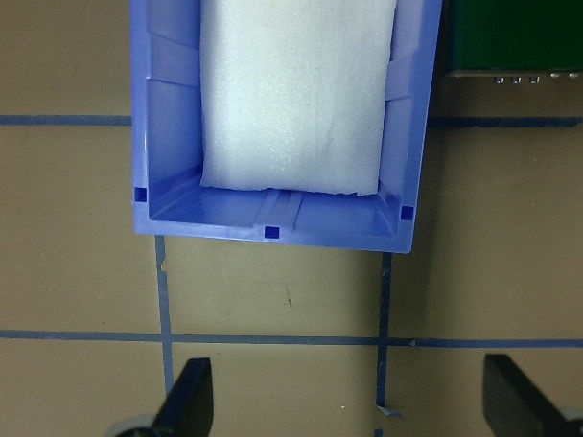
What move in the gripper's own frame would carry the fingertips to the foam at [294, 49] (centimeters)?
2.7 cm left, 16.8 cm up and 24.2 cm forward
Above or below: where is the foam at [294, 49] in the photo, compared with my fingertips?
above
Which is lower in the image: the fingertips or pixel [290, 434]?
pixel [290, 434]
